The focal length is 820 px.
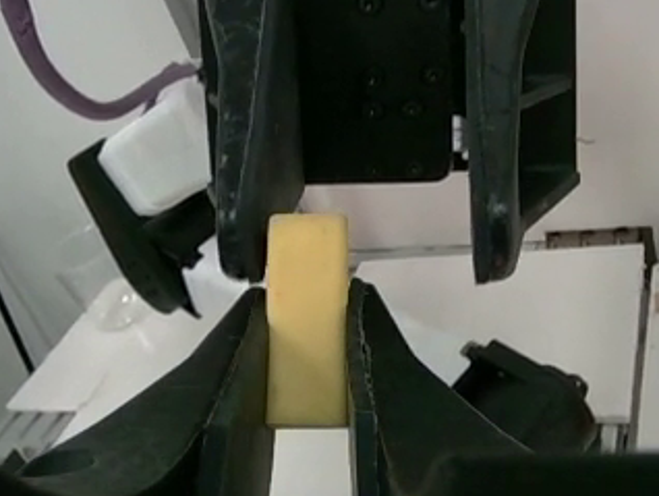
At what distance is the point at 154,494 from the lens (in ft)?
0.193

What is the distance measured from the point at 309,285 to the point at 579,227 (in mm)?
640

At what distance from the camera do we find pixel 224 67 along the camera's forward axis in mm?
153

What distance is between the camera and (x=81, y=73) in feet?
2.822

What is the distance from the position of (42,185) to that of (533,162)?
91.1cm

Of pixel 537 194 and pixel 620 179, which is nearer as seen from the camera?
pixel 537 194

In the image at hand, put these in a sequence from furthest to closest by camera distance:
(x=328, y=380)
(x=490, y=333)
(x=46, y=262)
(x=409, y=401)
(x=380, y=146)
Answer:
(x=46, y=262) > (x=490, y=333) > (x=380, y=146) > (x=328, y=380) > (x=409, y=401)

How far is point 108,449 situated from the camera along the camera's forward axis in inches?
3.08

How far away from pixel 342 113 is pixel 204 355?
10.0cm

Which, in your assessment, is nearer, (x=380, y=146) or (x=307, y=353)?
(x=307, y=353)

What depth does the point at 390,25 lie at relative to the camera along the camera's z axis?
18.8 cm

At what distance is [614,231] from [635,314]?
10.6cm

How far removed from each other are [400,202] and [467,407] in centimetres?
70.5

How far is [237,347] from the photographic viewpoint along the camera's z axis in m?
0.111

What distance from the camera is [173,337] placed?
82.8 centimetres

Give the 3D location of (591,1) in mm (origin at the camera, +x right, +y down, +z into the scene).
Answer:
(195, -184, 595)

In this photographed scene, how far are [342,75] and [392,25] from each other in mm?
16

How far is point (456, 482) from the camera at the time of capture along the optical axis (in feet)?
0.111

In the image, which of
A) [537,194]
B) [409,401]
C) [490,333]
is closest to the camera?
[409,401]

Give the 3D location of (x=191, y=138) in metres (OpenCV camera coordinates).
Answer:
(-0.071, -0.057, 0.424)

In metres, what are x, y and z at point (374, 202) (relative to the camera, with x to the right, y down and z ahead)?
(0.044, -0.045, 0.803)

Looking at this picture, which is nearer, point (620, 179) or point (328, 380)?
point (328, 380)

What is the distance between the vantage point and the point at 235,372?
0.102m
